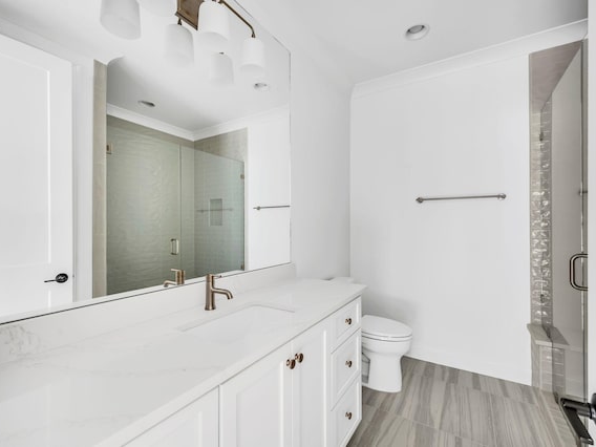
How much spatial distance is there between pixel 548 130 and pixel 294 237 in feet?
6.22

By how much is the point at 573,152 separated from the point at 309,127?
65.2 inches

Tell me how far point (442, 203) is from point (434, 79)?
1027 millimetres

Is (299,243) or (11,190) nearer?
(11,190)

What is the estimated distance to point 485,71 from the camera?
84.1 inches

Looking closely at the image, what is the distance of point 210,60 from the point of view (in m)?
1.41

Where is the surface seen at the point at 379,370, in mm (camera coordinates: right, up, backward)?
(575, -1032, -1991)

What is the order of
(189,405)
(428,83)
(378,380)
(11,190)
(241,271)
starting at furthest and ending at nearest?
(428,83)
(378,380)
(241,271)
(11,190)
(189,405)

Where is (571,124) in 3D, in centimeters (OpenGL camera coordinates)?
(162, 59, -163)

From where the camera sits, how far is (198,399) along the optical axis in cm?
67

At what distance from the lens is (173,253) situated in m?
1.25

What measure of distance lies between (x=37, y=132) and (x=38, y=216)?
0.25m

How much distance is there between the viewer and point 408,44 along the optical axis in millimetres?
2081

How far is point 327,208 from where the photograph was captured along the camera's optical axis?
2.39 metres

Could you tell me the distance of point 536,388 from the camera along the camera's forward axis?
1.92 meters

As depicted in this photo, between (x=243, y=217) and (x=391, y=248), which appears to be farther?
(x=391, y=248)

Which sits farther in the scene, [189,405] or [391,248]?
[391,248]

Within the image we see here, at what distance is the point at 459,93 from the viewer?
2239mm

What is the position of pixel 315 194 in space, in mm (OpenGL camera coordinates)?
(140, 223, -2226)

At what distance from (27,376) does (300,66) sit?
2.10 metres

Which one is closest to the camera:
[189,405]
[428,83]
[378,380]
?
[189,405]

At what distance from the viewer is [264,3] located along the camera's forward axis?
1681 millimetres

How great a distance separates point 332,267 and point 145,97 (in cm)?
176
